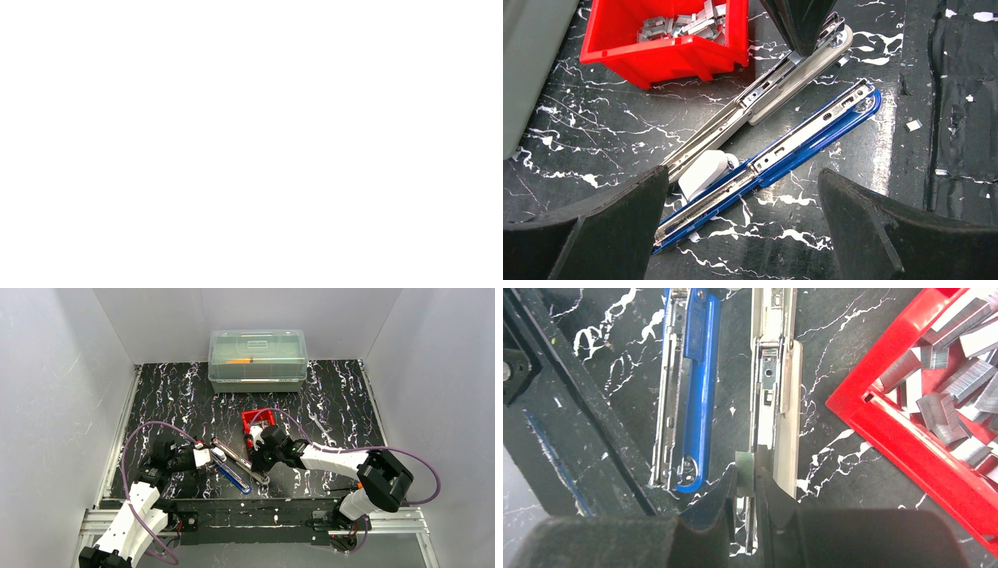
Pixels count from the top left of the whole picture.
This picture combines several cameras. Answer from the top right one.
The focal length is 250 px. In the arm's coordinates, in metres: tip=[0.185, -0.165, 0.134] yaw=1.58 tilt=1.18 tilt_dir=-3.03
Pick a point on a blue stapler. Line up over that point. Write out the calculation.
Blue stapler: at (794, 141)
Spot straight below the gripper: (774, 192)
Offset right in the image ≈ 0.025 m
Offset up in the image ≈ 0.045 m
Image right, in the arm's axes = (cos(yaw), sin(yaw)) = (cos(1.58), sin(1.58)) = (-0.009, 1.000)
Image up, in the arm's axes = (-sin(yaw), cos(yaw)) = (-1.000, -0.009)
Move = offset right × image right + offset up × image up = 0.025 × (-0.009, 1.000) + 0.045 × (-1.000, -0.009) = (-0.045, 0.025) m
Target = tip + move = (0.185, -0.165) + (-0.045, 0.025) = (0.140, -0.140) m
Length of the move = √((-0.045)² + 0.025²) = 0.051 m
Lined up to begin with (within 0.02 m)? 0.051 ≥ 0.02, so no
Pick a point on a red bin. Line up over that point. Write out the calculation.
Red bin: at (672, 57)
Spot straight below the gripper: (774, 192)
Offset right in the image ≈ -0.097 m
Offset up in the image ≈ 0.141 m
Image right, in the arm's axes = (cos(yaw), sin(yaw)) = (cos(1.58), sin(1.58)) = (-0.009, 1.000)
Image up, in the arm's axes = (-sin(yaw), cos(yaw)) = (-1.000, -0.009)
Move = offset right × image right + offset up × image up = -0.097 × (-0.009, 1.000) + 0.141 × (-1.000, -0.009) = (-0.140, -0.098) m
Target = tip + move = (0.185, -0.165) + (-0.140, -0.098) = (0.045, -0.263) m
Length of the move = √((-0.140)² + (-0.098)²) = 0.171 m
Lined up to begin with (within 0.02 m)? 0.171 ≥ 0.02, so no
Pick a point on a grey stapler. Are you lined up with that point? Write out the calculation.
Grey stapler: at (784, 81)
Spot straight below the gripper: (774, 192)
Offset right in the image ≈ 0.018 m
Offset up in the image ≈ 0.114 m
Image right, in the arm's axes = (cos(yaw), sin(yaw)) = (cos(1.58), sin(1.58)) = (-0.009, 1.000)
Image up, in the arm's axes = (-sin(yaw), cos(yaw)) = (-1.000, -0.009)
Move = offset right × image right + offset up × image up = 0.018 × (-0.009, 1.000) + 0.114 × (-1.000, -0.009) = (-0.114, 0.017) m
Target = tip + move = (0.185, -0.165) + (-0.114, 0.017) = (0.071, -0.148) m
Length of the move = √((-0.114)² + 0.017²) = 0.115 m
Lined up (within 0.02 m)? 0.115 ≥ 0.02, so no
